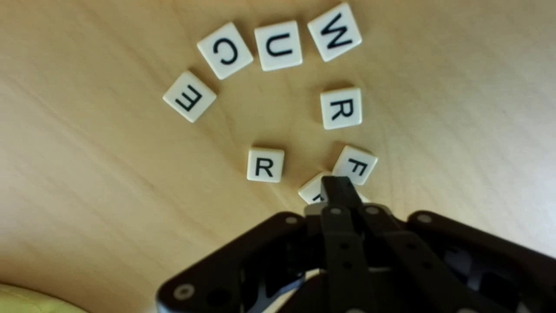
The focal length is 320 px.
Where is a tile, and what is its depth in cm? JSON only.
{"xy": [223, 48], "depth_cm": 14.1}
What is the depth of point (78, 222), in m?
0.185
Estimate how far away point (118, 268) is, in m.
0.202
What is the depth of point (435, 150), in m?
0.172
